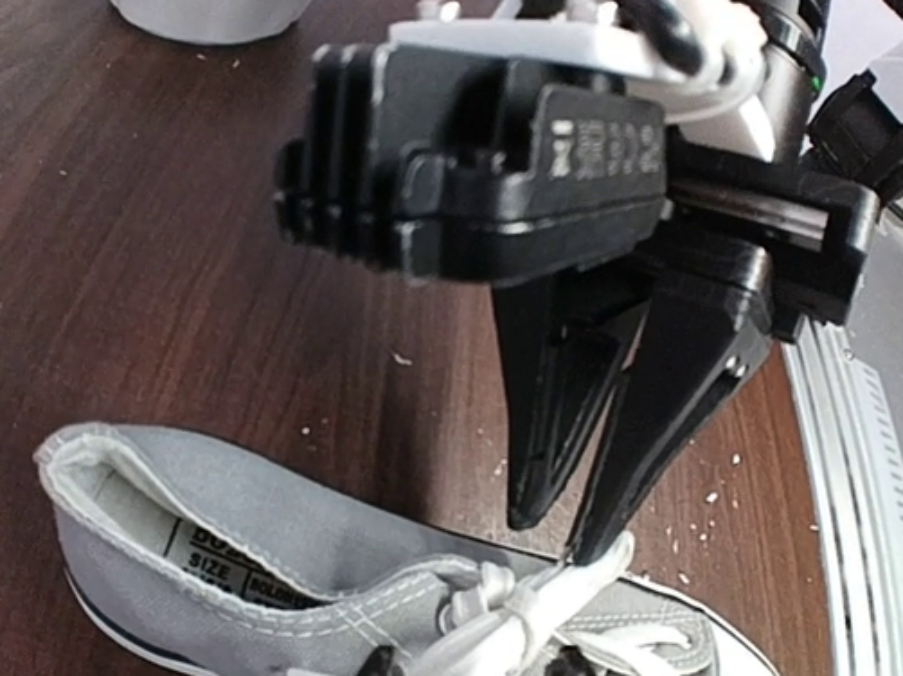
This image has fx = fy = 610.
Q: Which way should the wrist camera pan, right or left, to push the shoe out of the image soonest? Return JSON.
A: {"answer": "right"}
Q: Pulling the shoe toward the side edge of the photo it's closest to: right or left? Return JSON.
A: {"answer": "left"}
